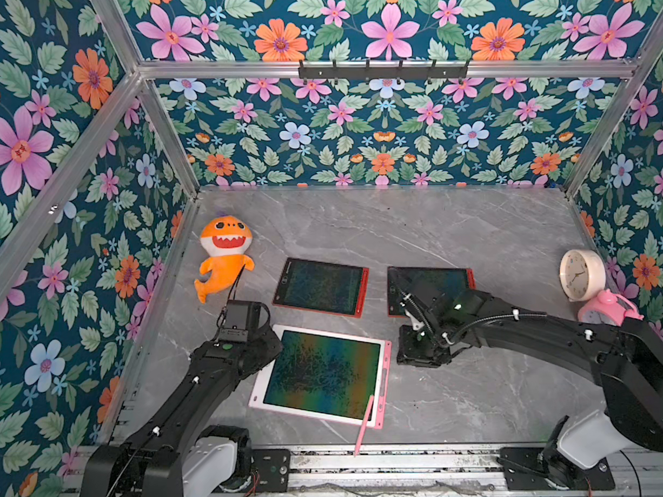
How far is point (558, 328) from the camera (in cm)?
51.5
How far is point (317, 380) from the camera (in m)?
0.861
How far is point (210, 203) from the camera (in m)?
1.212
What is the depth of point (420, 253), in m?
1.080
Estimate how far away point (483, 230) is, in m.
1.133
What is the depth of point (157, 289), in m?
1.066
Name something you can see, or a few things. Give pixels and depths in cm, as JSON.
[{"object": "aluminium front rail", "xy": [315, 469], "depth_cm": 76.6}]
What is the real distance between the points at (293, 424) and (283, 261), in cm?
40.4
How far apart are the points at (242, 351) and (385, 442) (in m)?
0.365
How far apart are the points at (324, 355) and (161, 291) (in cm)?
49.4
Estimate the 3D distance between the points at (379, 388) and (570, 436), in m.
0.368
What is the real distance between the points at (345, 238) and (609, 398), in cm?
75.1
